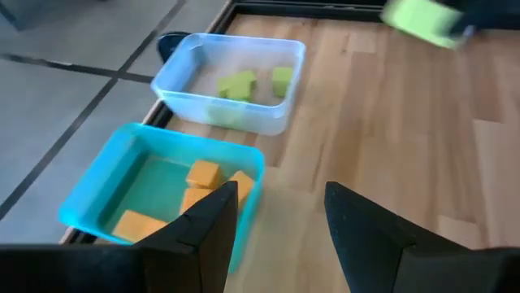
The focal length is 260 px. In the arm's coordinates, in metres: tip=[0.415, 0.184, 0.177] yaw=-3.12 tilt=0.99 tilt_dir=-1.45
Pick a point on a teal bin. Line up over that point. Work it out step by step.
Teal bin: at (132, 180)
Spot straight below the gripper: (300, 279)
Offset right in the image ≈ -0.206 m
Offset up in the image ≈ 0.121 m
Image right, in the arm's axes = (cos(yaw), sin(yaw)) = (cos(-3.12), sin(-3.12)) = (-1.000, -0.022)
Image up, in the arm's axes = (-sin(yaw), cos(yaw)) = (0.022, -1.000)
Move = offset right × image right + offset up × image up = -0.206 × (-1.000, -0.022) + 0.121 × (0.022, -1.000) = (0.209, -0.116) m
Goal = tip + move = (0.415, 0.184) + (0.209, -0.116) = (0.624, 0.068) m
Distance to move = √(0.209² + (-0.116)²) = 0.239 m
Lined up to begin with (within 0.02 m)? 0.239 ≥ 0.02, so no
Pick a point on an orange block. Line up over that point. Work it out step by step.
Orange block: at (205, 175)
Spot straight below the gripper: (300, 279)
Offset right in the image ≈ -0.098 m
Offset up in the image ≈ 0.105 m
Image right, in the arm's axes = (cos(yaw), sin(yaw)) = (cos(-3.12), sin(-3.12)) = (-1.000, -0.022)
Image up, in the arm's axes = (-sin(yaw), cos(yaw)) = (0.022, -1.000)
Move = offset right × image right + offset up × image up = -0.098 × (-1.000, -0.022) + 0.105 × (0.022, -1.000) = (0.100, -0.103) m
Goal = tip + move = (0.415, 0.184) + (0.100, -0.103) = (0.515, 0.081) m
Distance to move = √(0.100² + (-0.103)²) = 0.144 m
Lined up to begin with (within 0.02 m)? 0.144 ≥ 0.02, so no
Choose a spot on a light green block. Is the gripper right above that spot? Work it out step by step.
Light green block: at (282, 72)
Spot straight below the gripper: (300, 279)
Offset right in the image ≈ -0.002 m
Offset up in the image ≈ 0.273 m
Image right, in the arm's axes = (cos(yaw), sin(yaw)) = (cos(-3.12), sin(-3.12)) = (-1.000, -0.022)
Image up, in the arm's axes = (-sin(yaw), cos(yaw)) = (0.022, -1.000)
Move = offset right × image right + offset up × image up = -0.002 × (-1.000, -0.022) + 0.273 × (0.022, -1.000) = (0.008, -0.273) m
Goal = tip + move = (0.415, 0.184) + (0.008, -0.273) = (0.423, -0.089) m
Distance to move = √(0.008² + (-0.273)²) = 0.273 m
Lined up (within 0.02 m)? 0.273 ≥ 0.02, so no
